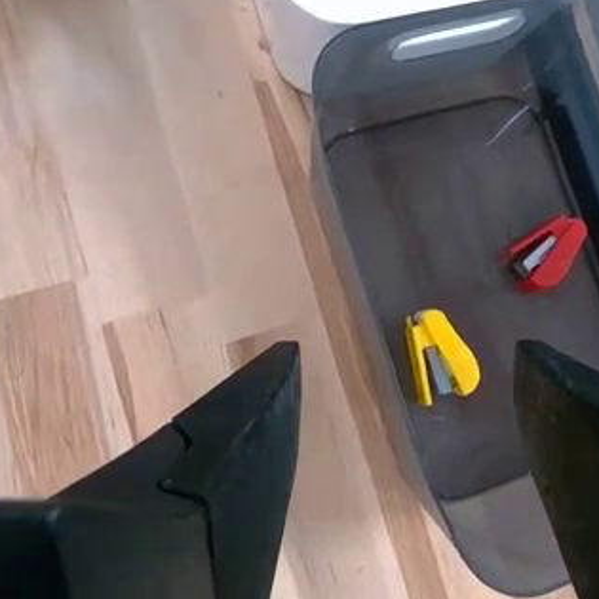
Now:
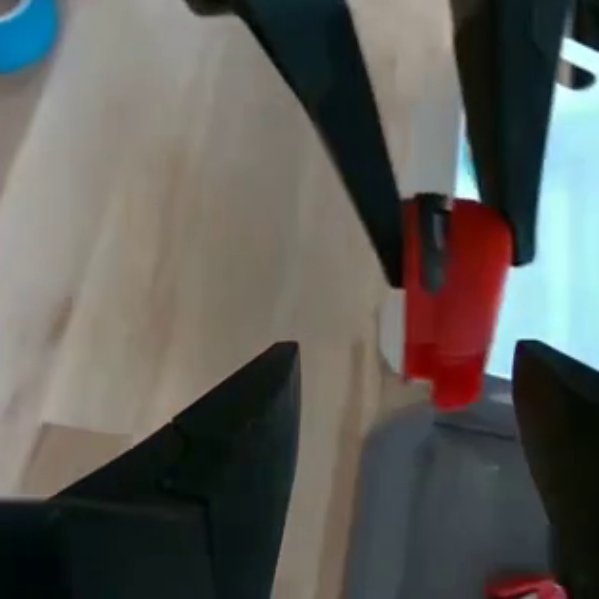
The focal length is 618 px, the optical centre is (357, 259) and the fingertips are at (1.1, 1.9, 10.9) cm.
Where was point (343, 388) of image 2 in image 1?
[265, 137]
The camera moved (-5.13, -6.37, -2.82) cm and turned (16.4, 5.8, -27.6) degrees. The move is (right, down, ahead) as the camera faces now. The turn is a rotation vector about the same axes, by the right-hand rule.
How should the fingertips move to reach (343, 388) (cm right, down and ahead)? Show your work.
Same point in image 1: (265, 137)
Lens distortion: small
Without the rotation = (265, 137) rotated by (-16.4, -5.8, 27.6) degrees = (230, 265)
Disparity in y = 265 - 388 = -123 px
Pixels from centre = 265 - 259 = 6 px
Depth = (focal length * move down - pixels from centre * move ahead) / disparity = (618 * (-6.37) - 6 * (-2.82)) / (-123) = (-3936.66 - (-16.92)) / (-123) = -3919.74 / (-123) = 31.9 cm
Right of the camera = (x - centre x) * depth / focal length = (343 - 357) * 31.9 / 618 = -0.7 cm
Down from the camera = (y - centre y) * depth / focal length = (388 - 259) * 31.9 / 618 = 6.7 cm
Offset = (right, down, depth) - fingertips = (-0.7, 6.7, 31.9) - (1.1, 1.9, 10.9) = (-1.8, 4.8, 21.0) cm
Between the fingers? no
